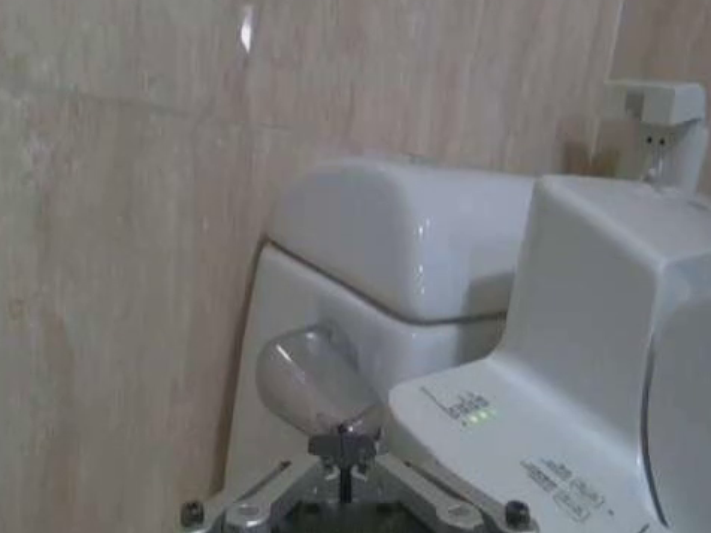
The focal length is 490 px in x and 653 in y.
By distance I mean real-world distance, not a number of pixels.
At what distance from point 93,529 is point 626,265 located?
0.358 m

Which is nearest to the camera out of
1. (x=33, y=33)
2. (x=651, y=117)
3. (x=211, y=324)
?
(x=33, y=33)

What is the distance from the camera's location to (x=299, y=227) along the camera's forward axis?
1.130 feet

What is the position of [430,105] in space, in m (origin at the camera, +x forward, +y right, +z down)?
(0.537, 0.080, -0.130)

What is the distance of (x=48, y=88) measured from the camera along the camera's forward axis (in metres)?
0.279

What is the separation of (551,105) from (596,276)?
562mm

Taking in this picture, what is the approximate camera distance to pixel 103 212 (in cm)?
31.1

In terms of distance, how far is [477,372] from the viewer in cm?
24.6

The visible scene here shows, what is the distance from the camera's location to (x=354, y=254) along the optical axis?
0.992 feet

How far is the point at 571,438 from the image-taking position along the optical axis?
21.9cm

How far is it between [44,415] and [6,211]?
10.2 centimetres

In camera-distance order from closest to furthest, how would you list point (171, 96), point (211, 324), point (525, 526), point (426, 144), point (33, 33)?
point (525, 526) → point (33, 33) → point (171, 96) → point (211, 324) → point (426, 144)

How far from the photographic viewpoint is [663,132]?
0.758 m

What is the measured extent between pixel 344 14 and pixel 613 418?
0.325 meters

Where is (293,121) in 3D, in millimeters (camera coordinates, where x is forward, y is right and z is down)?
(410, -53, -91)

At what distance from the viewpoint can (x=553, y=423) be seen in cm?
22.6

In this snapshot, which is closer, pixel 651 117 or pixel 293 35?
pixel 293 35

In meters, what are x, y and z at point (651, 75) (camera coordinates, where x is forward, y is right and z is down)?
(0.811, 0.469, -0.227)

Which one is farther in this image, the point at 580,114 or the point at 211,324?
the point at 580,114

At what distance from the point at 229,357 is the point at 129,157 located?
145mm

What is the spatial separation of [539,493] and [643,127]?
733 millimetres

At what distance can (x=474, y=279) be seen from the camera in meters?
0.302

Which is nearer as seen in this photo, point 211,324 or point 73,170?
point 73,170
